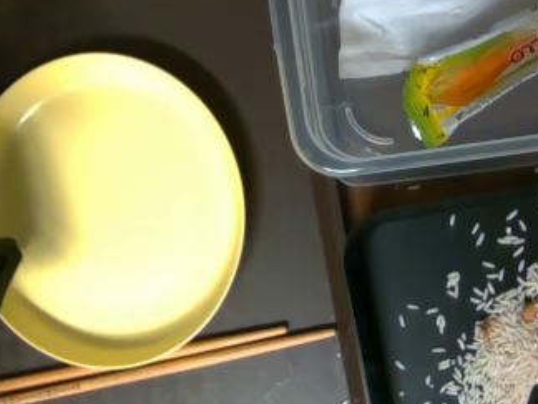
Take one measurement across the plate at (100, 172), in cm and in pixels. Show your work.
Real size: about 19.0 cm
Edges: (40, 66), (170, 350)
Apparent size = sqrt((170 - 40)^2 + (350 - 66)^2) = 312 px
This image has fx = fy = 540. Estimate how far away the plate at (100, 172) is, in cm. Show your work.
Depth = focal length * real size / apparent size = 540 * 19.0 / 312 = 32.9 cm
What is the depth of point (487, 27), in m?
0.26
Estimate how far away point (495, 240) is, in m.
0.28
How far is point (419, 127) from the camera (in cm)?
26.9
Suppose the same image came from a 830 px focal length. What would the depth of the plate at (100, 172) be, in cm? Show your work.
Depth = focal length * real size / apparent size = 830 * 19.0 / 312 = 50.5 cm
